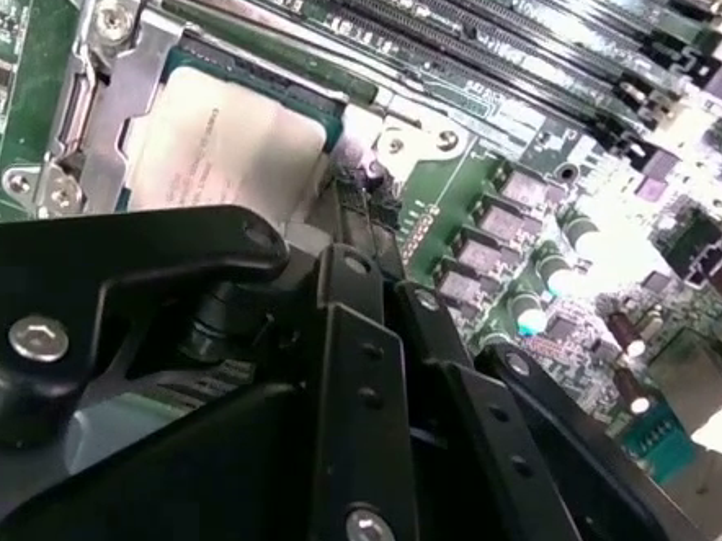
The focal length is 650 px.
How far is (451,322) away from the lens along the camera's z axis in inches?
4.77

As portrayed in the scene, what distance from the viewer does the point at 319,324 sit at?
3.78 inches

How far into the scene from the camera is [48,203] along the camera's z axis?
0.523ft

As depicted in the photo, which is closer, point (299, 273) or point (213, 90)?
point (299, 273)

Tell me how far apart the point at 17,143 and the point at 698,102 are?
0.157 metres

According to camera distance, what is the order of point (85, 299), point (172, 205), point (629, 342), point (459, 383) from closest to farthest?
1. point (85, 299)
2. point (459, 383)
3. point (172, 205)
4. point (629, 342)

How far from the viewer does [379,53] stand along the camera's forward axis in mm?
147

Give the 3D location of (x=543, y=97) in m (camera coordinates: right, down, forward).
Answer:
(0.042, -0.040, 0.154)

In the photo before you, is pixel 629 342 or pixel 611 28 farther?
pixel 629 342

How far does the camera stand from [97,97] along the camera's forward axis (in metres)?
0.144

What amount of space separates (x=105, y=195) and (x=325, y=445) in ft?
0.363

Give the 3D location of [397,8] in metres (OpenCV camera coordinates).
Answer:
(0.008, -0.057, 0.142)

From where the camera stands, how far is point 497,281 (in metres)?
0.182

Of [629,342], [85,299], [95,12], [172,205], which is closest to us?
[85,299]

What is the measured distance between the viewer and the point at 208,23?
0.461 ft

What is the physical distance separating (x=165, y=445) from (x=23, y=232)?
0.035 m

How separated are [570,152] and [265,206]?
0.076 meters

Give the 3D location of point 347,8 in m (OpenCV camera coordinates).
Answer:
(-0.003, -0.057, 0.141)

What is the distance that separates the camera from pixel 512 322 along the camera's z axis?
0.191m

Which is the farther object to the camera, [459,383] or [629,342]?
[629,342]

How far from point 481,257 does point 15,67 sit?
12.4 cm

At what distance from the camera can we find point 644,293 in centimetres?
18.7

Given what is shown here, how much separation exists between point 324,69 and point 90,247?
0.081 metres
